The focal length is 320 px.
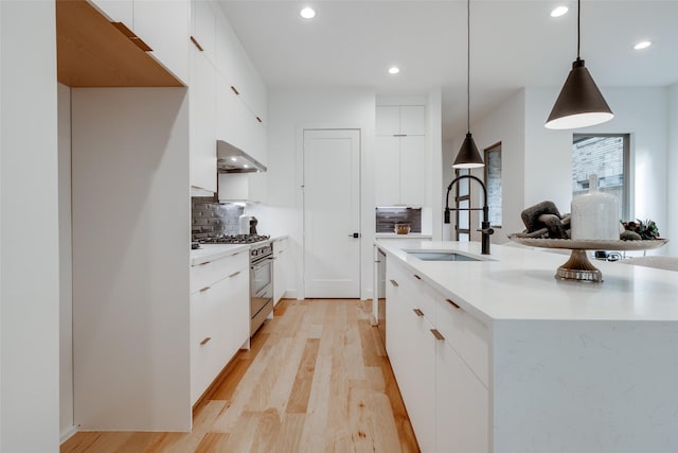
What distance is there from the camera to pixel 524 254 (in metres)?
1.98

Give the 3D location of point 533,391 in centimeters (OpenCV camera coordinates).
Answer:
(40, 34, 66)

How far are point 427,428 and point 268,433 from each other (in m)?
0.86

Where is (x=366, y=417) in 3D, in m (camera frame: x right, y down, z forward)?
(0.15, 1.05, 1.77)

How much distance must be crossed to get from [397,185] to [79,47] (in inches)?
158

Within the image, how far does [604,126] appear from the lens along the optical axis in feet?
15.2

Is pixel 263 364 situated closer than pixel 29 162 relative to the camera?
No

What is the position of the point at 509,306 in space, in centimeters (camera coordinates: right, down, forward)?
(40, 19, 76)

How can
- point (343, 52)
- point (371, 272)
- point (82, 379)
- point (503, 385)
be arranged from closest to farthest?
point (503, 385) → point (82, 379) → point (343, 52) → point (371, 272)

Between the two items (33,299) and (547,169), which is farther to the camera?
(547,169)

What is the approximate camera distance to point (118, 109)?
1627 mm

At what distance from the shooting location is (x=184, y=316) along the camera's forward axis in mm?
1641

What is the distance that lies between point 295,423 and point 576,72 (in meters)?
2.19

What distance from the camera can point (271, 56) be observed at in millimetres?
3713

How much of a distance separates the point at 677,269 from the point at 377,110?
12.8ft

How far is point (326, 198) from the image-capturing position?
4.59 metres

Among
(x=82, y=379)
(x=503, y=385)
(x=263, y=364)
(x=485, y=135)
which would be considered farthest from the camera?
(x=485, y=135)

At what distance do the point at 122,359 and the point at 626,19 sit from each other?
489 cm

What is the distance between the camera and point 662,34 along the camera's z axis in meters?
3.32

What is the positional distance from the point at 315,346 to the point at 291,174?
257cm

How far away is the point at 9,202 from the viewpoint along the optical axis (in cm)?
68

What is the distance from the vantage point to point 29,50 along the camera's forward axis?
71 centimetres

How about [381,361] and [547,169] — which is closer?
[381,361]
